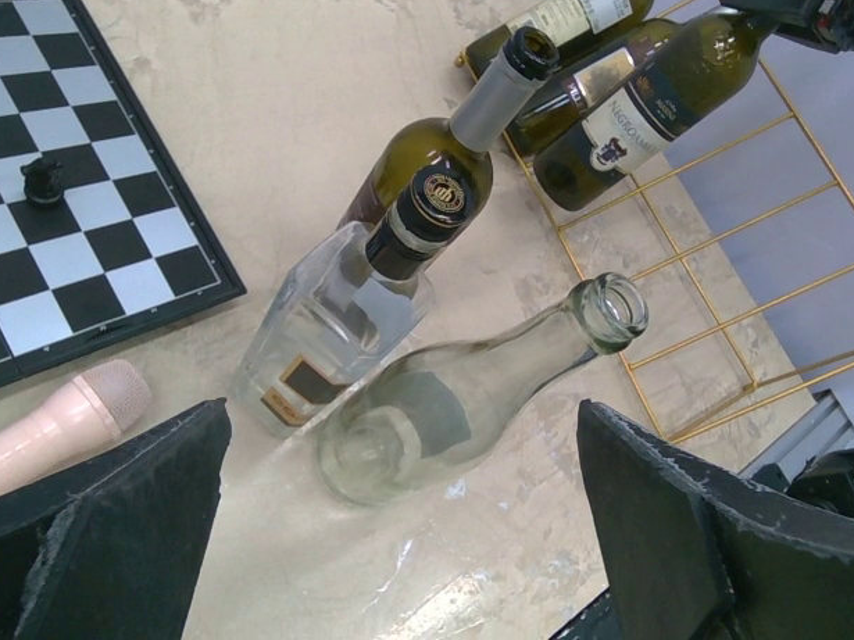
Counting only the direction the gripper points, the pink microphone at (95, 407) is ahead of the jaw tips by 4.6 inches.
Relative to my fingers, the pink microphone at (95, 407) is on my left.
